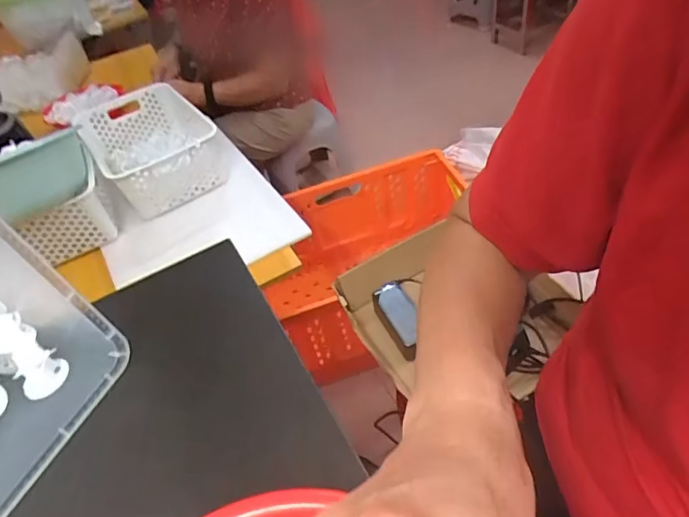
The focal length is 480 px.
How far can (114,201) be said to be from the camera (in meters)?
0.88

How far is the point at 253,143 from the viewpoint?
4.370 feet

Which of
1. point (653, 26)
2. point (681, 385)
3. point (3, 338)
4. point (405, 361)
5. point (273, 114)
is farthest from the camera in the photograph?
point (273, 114)

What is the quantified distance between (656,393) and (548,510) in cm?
24.5

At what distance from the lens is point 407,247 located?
0.89 metres

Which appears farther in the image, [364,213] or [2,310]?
[364,213]

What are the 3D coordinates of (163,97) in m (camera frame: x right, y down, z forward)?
(-0.385, -0.344, 1.049)

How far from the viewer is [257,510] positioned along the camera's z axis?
0.27 meters

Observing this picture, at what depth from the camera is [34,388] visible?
37.2 centimetres

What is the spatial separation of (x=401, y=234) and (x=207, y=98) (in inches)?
27.34

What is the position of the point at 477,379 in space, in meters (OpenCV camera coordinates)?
(0.059, 0.054, 0.211)

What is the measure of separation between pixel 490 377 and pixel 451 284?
0.283 feet

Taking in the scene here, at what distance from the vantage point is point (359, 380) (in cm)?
127.0

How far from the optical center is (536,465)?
1.553ft

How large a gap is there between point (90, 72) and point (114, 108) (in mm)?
484

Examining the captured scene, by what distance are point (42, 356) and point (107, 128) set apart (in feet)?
2.62

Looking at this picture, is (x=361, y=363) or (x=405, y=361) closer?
(x=405, y=361)

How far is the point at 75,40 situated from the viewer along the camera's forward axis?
4.443 ft

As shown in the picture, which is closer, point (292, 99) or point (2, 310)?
point (2, 310)

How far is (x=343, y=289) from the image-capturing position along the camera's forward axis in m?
0.86

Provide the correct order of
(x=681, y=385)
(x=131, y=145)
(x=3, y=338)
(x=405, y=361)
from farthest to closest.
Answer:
(x=131, y=145) > (x=405, y=361) > (x=3, y=338) > (x=681, y=385)

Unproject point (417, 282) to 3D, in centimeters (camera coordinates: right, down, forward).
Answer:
(13.7, 4.4, 89.3)

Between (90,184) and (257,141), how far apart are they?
55.8 centimetres
